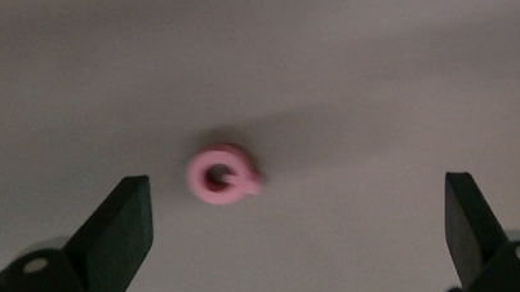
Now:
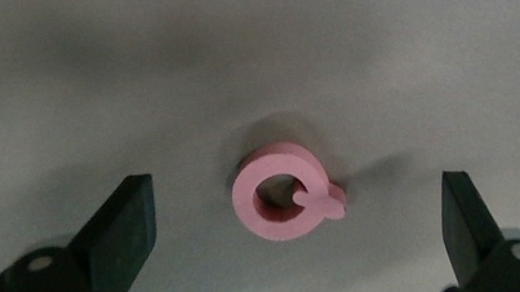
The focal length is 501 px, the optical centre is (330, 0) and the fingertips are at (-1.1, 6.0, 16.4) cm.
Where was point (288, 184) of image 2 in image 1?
[223, 170]
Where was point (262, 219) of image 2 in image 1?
[205, 189]
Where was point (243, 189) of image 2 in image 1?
[195, 170]
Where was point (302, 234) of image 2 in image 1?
[231, 201]
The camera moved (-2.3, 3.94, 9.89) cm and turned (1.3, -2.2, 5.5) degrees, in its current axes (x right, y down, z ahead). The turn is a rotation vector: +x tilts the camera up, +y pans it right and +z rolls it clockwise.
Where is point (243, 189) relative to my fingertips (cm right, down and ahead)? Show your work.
Match in image 1: (195, 170)
Lens distortion: small
Without the rotation = (195, 170) rotated by (-1.3, 2.2, -5.5) degrees = (232, 192)
Disparity in x = 232 - 243 = -11 px
Pixels from centre = 232 - 330 = -98 px
Depth = (focal length × move right - pixels from centre × move ahead) / disparity = (501 × (-2.3) - (-98) × 9.89) / (-11) = (-1152.3 - (-969.22)) / (-11) = -183.08 / (-11) = 16.6 cm
Right of the camera = (x - centre x) × depth / focal length = (243 - 330) × 16.6 / 501 = -2.9 cm
Down from the camera = (y - centre y) × depth / focal length = (189 - 0) × 16.6 / 501 = 6.3 cm
Offset = (right, down, depth) - fingertips = (-2.9, 6.3, 16.6) - (-1.1, 6.0, 16.4) = (-1.8, 0.3, 0.2) cm
Between the fingers? yes
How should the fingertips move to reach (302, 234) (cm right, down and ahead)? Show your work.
Match in image 1: (231, 201)
Lens distortion: small
Without the rotation = (231, 201) rotated by (-1.3, 2.2, -5.5) degrees = (270, 221)
Disparity in x = 270 - 302 = -32 px
Pixels from centre = 270 - 330 = -60 px
Depth = (focal length × move right - pixels from centre × move ahead) / disparity = (501 × (-2.3) - (-60) × 9.89) / (-32) = (-1152.3 - (-593.4)) / (-32) = -558.9 / (-32) = 17.5 cm
Right of the camera = (x - centre x) × depth / focal length = (302 - 330) × 17.5 / 501 = -1.0 cm
Down from the camera = (y - centre y) × depth / focal length = (234 - 0) × 17.5 / 501 = 8.2 cm
Offset = (right, down, depth) - fingertips = (-1.0, 8.2, 17.5) - (-1.1, 6.0, 16.4) = (0.1, 2.2, 1.1) cm
Between the fingers? no
